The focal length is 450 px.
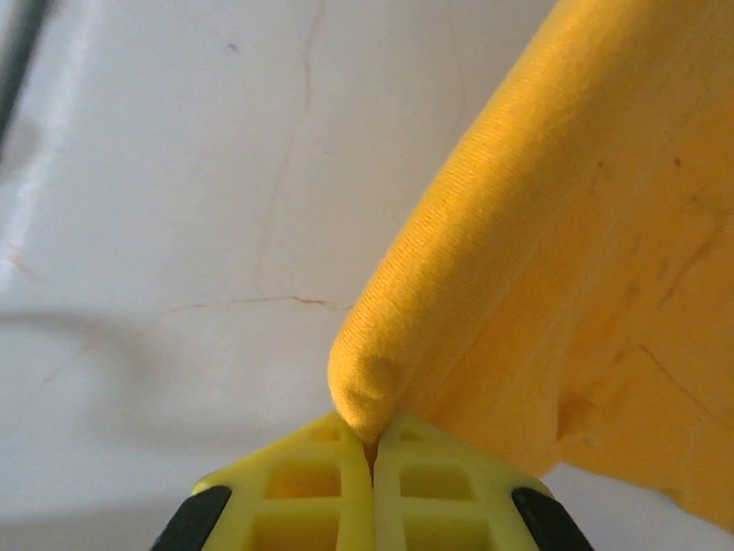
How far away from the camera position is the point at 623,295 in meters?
0.220

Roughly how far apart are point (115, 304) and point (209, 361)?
4.2 cm

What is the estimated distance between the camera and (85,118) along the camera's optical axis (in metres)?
0.155

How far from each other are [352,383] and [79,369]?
0.140m

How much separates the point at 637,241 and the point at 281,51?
0.593ft

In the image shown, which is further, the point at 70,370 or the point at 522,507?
the point at 70,370

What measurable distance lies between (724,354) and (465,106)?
0.205m

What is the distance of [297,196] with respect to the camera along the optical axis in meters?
0.179

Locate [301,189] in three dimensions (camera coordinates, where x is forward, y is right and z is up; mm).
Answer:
(179, -25, 34)

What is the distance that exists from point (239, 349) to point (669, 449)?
0.246 m

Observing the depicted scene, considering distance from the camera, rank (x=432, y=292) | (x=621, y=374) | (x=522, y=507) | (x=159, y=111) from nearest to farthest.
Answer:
1. (x=522, y=507)
2. (x=432, y=292)
3. (x=159, y=111)
4. (x=621, y=374)

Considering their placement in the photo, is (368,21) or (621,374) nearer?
(368,21)

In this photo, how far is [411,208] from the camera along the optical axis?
7.59 inches

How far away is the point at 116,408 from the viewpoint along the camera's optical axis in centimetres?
17.9

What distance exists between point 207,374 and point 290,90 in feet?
0.387

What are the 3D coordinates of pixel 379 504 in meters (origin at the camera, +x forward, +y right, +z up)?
(0.063, 0.002, -0.032)

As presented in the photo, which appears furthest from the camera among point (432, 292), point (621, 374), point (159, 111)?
point (621, 374)

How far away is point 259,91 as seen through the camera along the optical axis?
0.167m

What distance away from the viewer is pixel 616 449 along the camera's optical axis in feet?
0.803

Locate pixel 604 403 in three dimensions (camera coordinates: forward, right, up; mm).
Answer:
(235, 126, -67)

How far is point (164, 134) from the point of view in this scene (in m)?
0.162

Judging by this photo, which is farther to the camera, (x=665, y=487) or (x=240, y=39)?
(x=665, y=487)

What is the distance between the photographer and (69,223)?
160 mm
